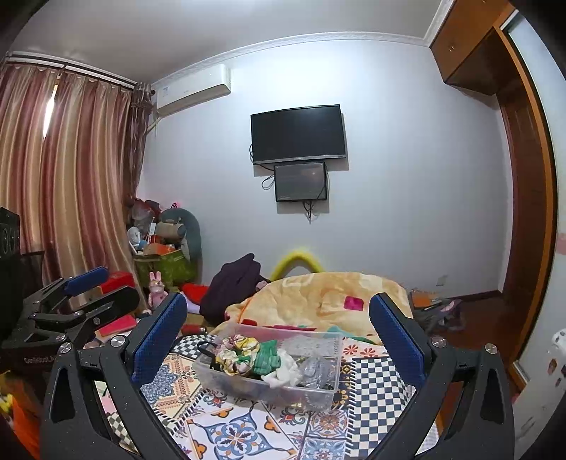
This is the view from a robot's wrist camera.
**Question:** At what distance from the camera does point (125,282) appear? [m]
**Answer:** 1.04 meters

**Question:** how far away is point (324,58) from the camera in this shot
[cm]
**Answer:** 140 centimeters

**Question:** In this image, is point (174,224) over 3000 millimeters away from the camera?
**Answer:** no

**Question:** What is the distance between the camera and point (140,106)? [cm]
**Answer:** 169 centimeters

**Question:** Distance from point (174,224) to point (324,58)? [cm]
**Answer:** 200 centimeters

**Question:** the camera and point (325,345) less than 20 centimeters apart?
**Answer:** no

